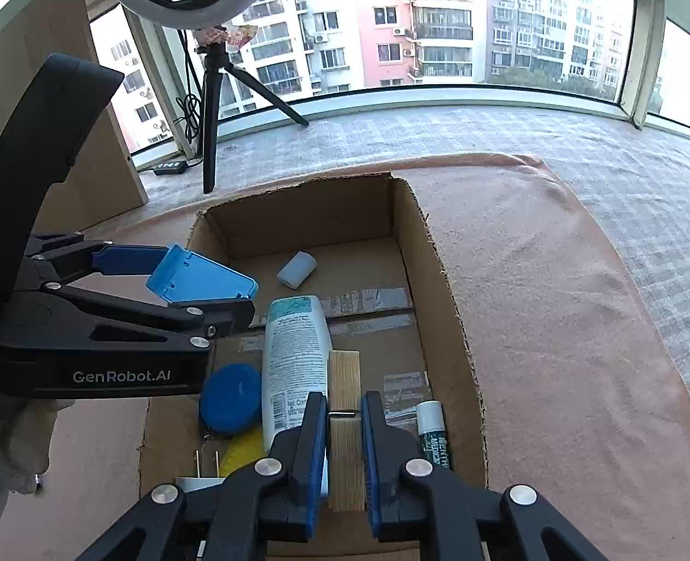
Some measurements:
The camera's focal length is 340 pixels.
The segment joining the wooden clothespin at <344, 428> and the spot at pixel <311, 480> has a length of 35 millimetres.
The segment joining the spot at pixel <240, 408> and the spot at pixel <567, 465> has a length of 216 millimetres.
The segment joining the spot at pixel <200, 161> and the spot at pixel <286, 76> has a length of 198 millimetres.
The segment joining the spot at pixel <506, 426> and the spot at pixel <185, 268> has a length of 226 millimetres.
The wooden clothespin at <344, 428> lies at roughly 103 millimetres from the camera.
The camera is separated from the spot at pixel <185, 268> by 194 millimetres.
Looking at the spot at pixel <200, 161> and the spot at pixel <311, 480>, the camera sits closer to the spot at pixel <311, 480>.
